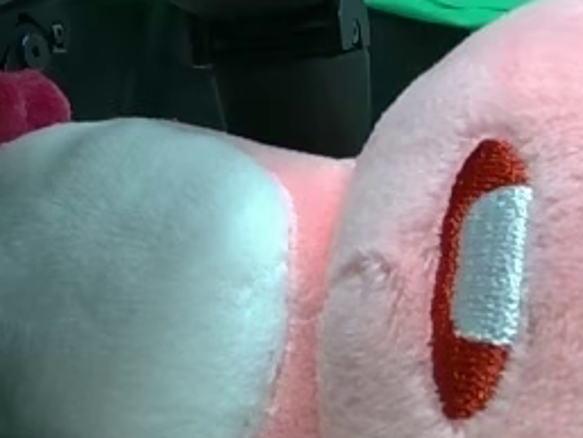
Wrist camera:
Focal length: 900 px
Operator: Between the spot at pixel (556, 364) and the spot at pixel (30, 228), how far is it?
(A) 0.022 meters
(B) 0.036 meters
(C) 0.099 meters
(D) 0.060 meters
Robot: (D)
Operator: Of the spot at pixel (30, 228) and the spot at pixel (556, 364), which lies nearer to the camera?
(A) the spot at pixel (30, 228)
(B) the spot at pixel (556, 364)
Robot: (B)
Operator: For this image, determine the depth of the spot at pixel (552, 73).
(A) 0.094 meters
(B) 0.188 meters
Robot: (A)
